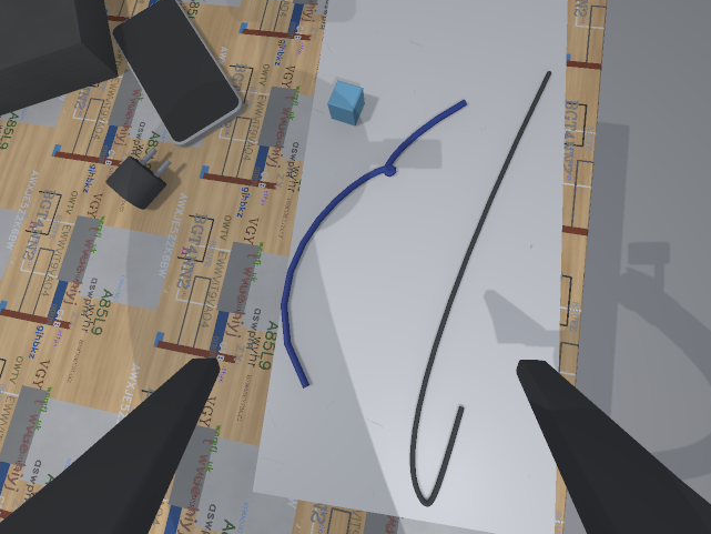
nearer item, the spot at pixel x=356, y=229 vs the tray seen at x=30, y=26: The spot at pixel x=356, y=229
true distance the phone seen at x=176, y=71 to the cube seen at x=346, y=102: 17.5 cm
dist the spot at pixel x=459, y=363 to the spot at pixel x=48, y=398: 34.7 cm
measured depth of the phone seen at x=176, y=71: 33.5 cm
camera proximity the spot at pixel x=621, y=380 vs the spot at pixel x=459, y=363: The spot at pixel x=459, y=363
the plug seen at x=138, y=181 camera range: 30.0 cm
